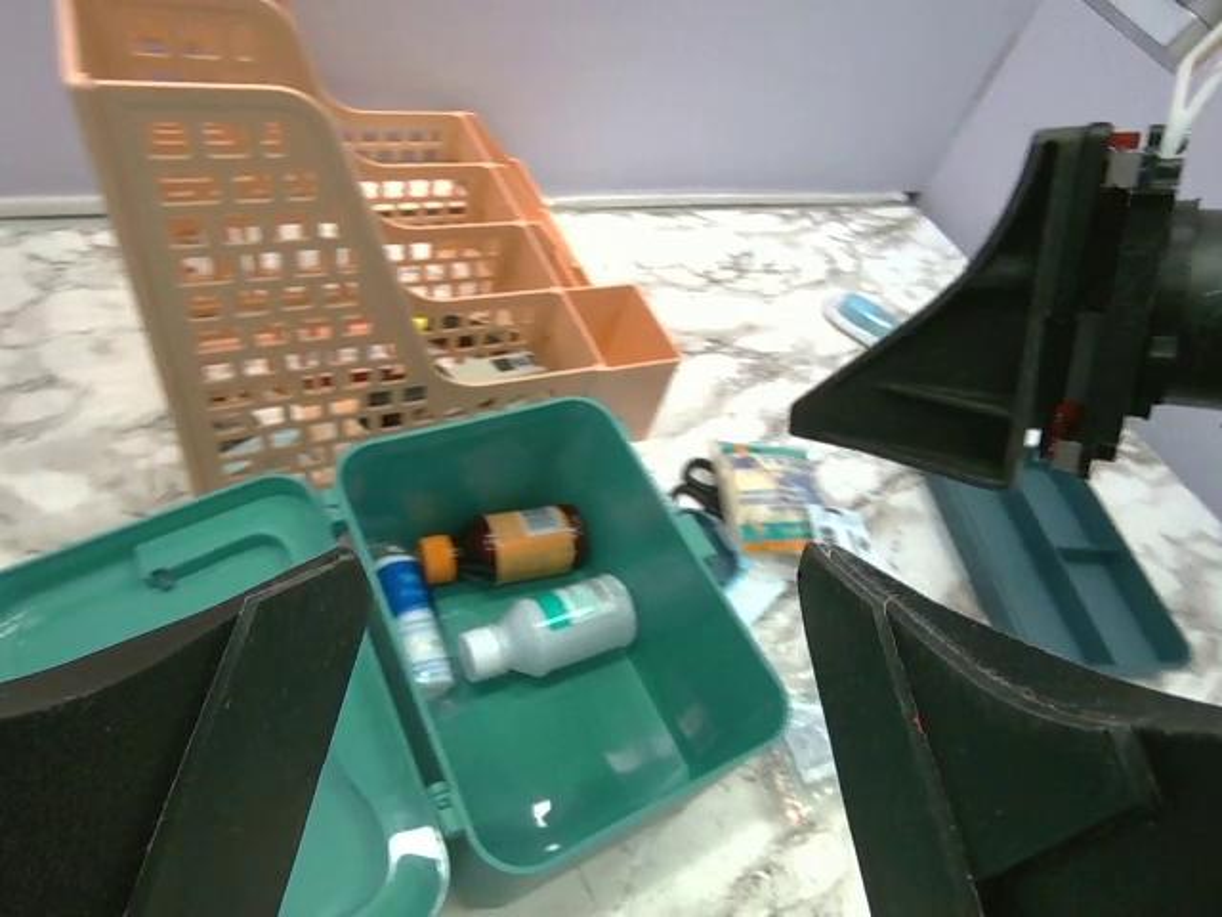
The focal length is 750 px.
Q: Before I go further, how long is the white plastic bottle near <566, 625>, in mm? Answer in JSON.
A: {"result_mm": 103}
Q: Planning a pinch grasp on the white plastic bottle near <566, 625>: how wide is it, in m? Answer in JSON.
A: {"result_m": 0.042}
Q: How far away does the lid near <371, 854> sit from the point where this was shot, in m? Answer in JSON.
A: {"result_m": 0.288}
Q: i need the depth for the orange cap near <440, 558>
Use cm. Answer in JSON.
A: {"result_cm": 44.1}
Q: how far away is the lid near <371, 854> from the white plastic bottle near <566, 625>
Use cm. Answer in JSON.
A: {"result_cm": 16.4}
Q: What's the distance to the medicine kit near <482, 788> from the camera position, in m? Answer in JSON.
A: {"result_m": 0.402}
